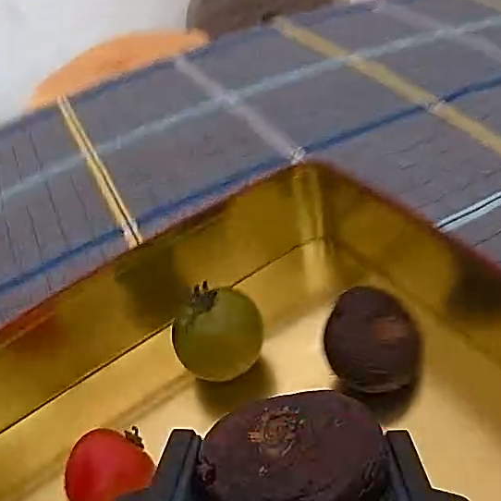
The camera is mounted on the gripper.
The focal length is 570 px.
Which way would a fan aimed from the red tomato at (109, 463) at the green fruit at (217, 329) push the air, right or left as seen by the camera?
Right
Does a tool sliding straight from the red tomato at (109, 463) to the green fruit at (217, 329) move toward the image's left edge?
No
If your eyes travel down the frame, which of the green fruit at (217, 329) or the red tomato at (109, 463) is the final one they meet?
The red tomato
